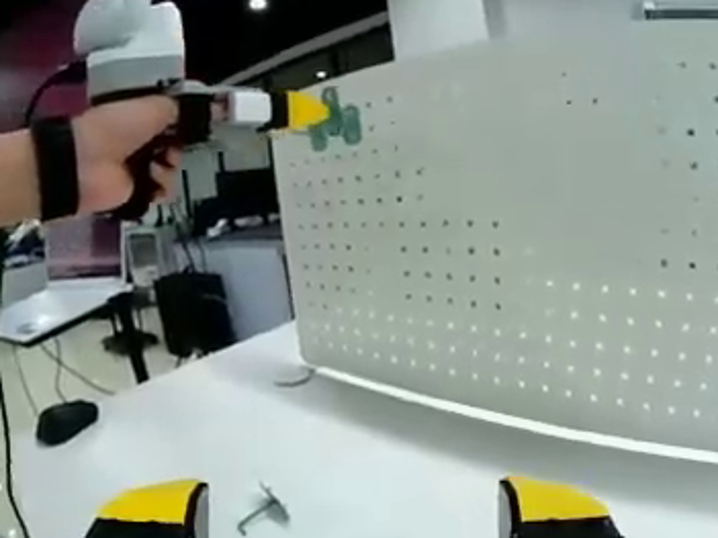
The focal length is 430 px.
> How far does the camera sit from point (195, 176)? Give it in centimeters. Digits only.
497.8
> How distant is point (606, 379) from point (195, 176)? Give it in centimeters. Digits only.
530.1
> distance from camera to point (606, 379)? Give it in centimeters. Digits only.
33.3
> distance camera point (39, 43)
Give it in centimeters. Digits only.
60.0
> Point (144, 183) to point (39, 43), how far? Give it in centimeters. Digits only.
72.3
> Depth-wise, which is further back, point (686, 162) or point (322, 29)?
point (322, 29)
